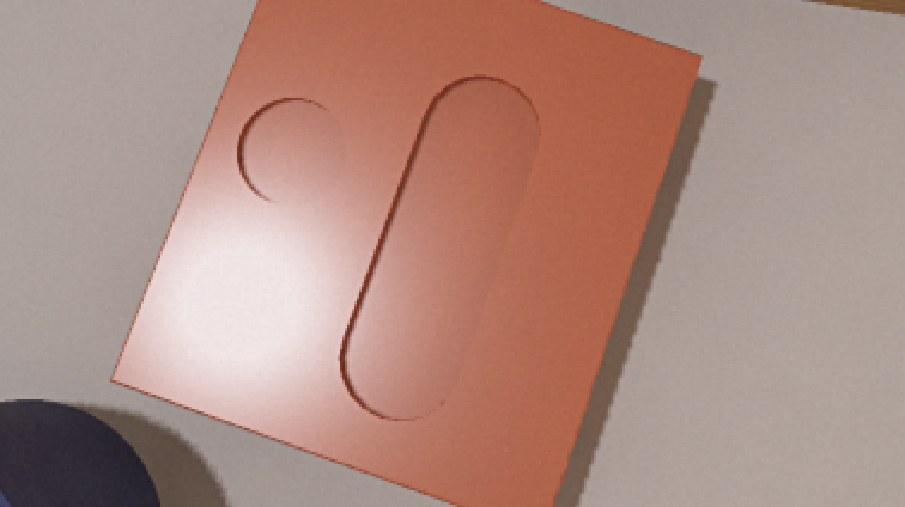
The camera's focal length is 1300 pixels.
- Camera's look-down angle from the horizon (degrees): 86 degrees
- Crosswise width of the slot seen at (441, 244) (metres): 0.023 m
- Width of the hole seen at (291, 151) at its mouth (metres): 0.021 m
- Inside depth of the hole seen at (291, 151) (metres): 0.003 m
